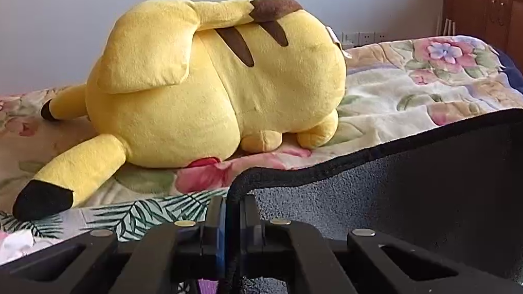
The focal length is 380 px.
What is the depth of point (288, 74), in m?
0.516
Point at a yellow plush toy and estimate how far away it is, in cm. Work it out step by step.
Pixel: (187, 81)
Edge pixels: (144, 2), (186, 165)
Size in the image = √((186 − 144)² + (165 − 2)²) = 168 px
Physical size ≈ 22.2 cm
Distance = focal length × physical size / size in the image = 380 × 22.2 / 168 = 50.2 cm
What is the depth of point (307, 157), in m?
0.541
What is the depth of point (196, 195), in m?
0.424
